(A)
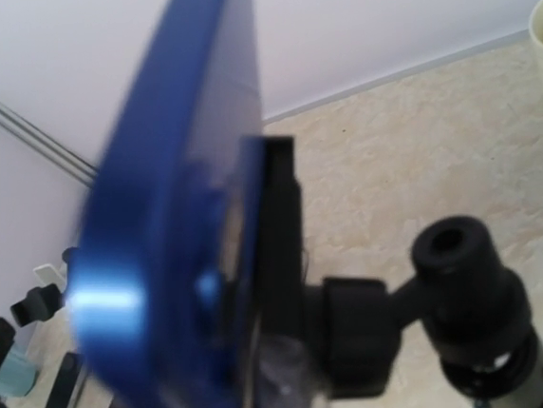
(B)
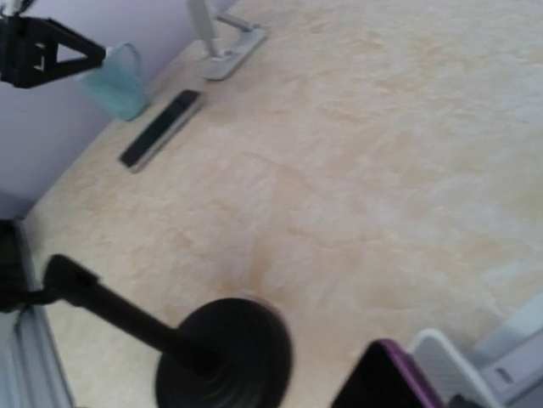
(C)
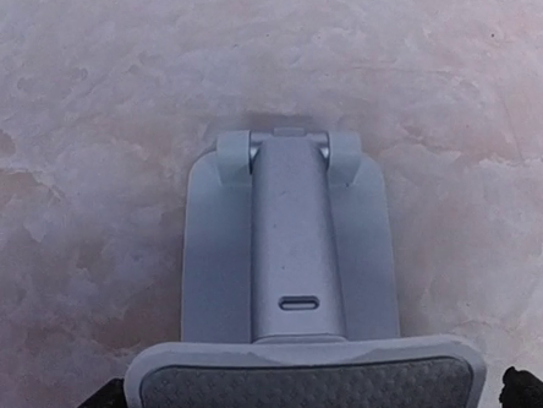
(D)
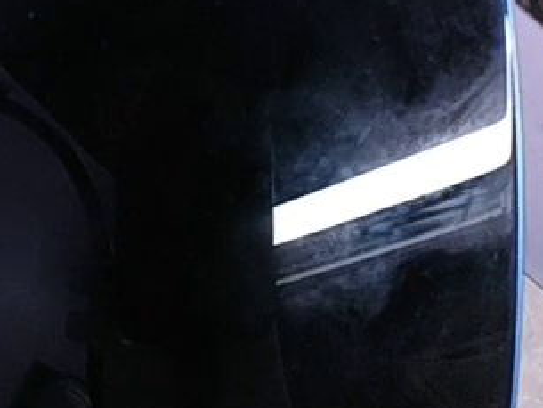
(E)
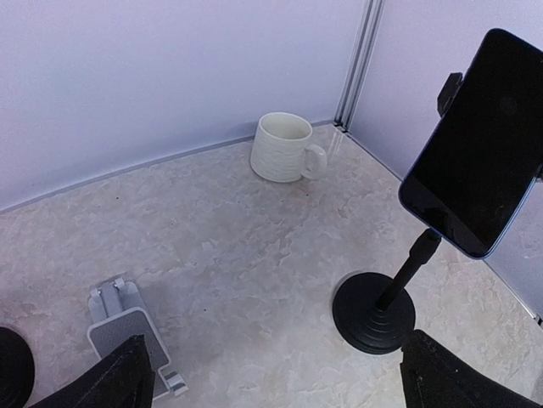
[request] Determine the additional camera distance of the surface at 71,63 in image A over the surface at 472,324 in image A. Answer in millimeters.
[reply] 612 millimetres
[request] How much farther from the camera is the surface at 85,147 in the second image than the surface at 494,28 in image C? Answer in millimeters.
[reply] 616 millimetres
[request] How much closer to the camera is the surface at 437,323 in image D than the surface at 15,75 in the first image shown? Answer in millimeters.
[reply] 706 millimetres
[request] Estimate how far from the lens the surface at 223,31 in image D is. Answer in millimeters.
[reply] 69 millimetres
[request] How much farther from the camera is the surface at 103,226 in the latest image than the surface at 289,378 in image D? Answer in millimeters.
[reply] 317 millimetres
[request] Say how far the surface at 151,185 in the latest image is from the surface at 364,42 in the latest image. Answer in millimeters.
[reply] 535 millimetres
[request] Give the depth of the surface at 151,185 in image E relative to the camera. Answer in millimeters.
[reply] 461 millimetres
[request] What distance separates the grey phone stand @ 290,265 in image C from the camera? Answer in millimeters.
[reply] 103 millimetres
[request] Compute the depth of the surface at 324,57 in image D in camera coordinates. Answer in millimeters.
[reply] 70 millimetres
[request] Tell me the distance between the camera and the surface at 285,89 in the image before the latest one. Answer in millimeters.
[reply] 70 millimetres
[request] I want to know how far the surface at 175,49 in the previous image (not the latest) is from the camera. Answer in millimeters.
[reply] 68 millimetres
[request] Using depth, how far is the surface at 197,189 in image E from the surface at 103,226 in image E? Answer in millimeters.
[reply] 160 millimetres
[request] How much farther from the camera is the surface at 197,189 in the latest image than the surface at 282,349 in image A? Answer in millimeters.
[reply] 387 millimetres
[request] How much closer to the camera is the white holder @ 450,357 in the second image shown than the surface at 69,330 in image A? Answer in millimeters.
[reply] 573 millimetres
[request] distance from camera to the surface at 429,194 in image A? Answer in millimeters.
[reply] 437 millimetres
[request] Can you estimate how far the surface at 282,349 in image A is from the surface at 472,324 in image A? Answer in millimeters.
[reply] 52 millimetres
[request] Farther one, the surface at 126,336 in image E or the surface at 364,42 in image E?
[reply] the surface at 364,42 in image E
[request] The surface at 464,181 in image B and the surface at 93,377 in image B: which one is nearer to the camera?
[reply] the surface at 464,181 in image B
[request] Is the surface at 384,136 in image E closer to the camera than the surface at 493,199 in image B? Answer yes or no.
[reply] no
